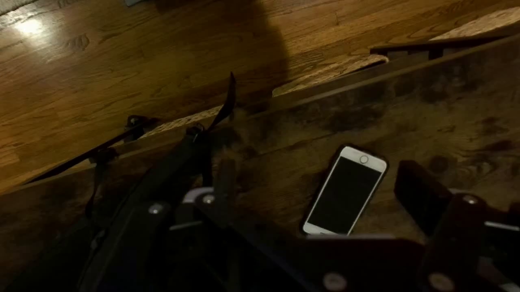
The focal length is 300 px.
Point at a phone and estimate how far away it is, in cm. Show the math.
Location: (345, 191)
Opposite edges: (321, 184), (365, 207)
Size in the image = √((365 - 321)² + (207 - 184)²) = 50 px
True size ≈ 6.8 cm
Distance from the camera = focal length · true size / size in the image = 300 · 6.8 / 50 = 40.8 cm
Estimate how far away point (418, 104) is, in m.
0.37
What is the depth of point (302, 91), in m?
0.70
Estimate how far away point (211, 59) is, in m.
1.10
